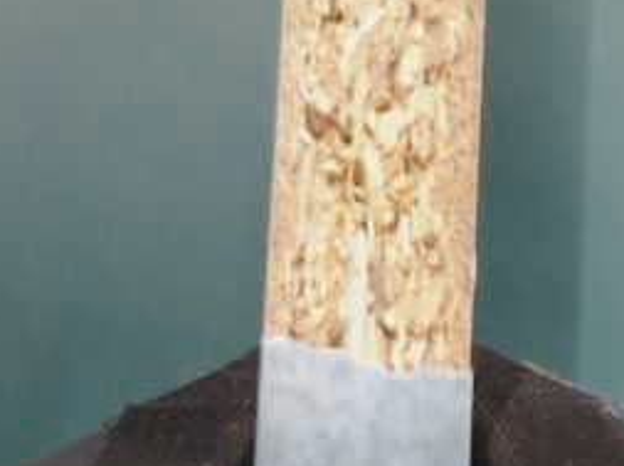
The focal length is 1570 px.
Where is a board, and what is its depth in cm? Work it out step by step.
Location: (383, 72)
Endpoints: (265, 300), (472, 308)
Size in pixels = sqrt((472 - 265)**2 + (308 - 300)**2) = 207 px
Real size ~ 1.4 cm
Distance = focal length * real size / size in pixels = 1570 * 1.4 / 207 = 10.6 cm
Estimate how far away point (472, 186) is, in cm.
11.1
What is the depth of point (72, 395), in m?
0.131
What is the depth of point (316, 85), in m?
0.111
